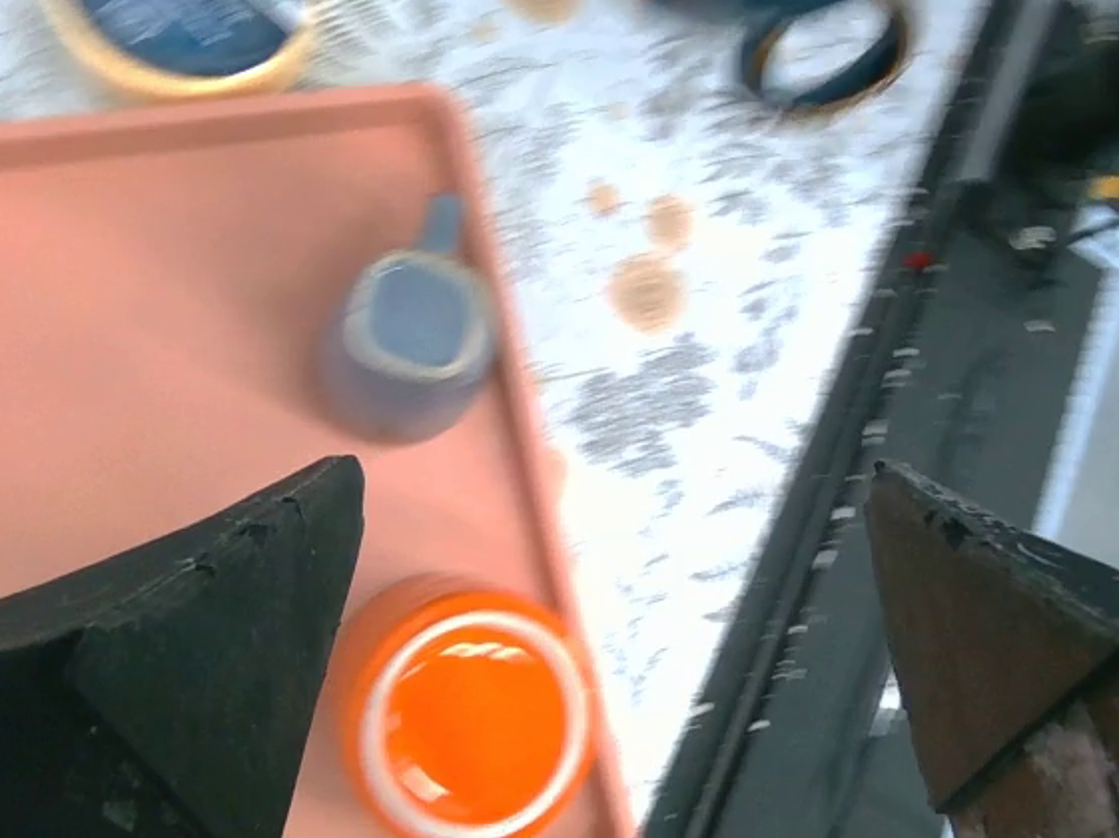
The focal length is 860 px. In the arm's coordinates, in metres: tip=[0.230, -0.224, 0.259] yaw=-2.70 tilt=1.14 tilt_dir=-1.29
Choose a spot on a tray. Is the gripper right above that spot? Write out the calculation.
Tray: at (108, 260)
Where the gripper would land: (431, 538)
Gap right in the image ~ -0.133 m
Gap up in the image ~ 0.104 m
Image right, in the arm's axes = (cos(yaw), sin(yaw)) = (cos(-2.70), sin(-2.70)) = (-0.904, -0.427)
Image up, in the arm's axes = (-sin(yaw), cos(yaw)) = (0.427, -0.904)
Move = gap right * image right + gap up * image up = -0.133 * (-0.904, -0.427) + 0.104 * (0.427, -0.904) = (0.165, -0.037) m
Goal = tip + move = (0.230, -0.224) + (0.165, -0.037) = (0.395, -0.261) m
Length of the move = sqrt(0.165**2 + (-0.037)**2) = 0.169 m
Lined up (within 0.02 m)? 0.169 >= 0.02, so no
